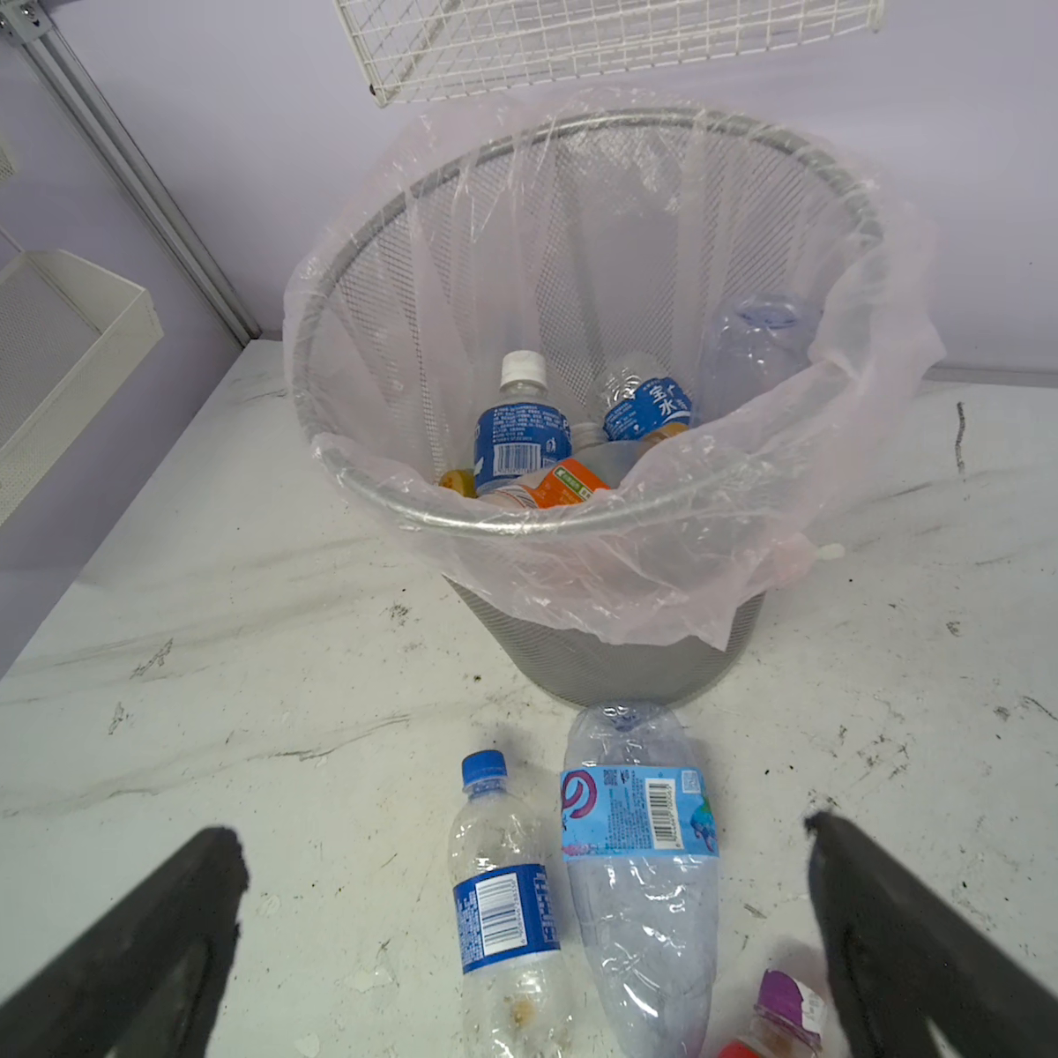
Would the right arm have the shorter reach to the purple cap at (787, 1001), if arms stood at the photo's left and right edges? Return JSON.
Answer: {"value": "yes"}
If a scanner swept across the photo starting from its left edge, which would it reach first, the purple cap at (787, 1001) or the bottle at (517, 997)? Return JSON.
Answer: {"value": "the bottle"}
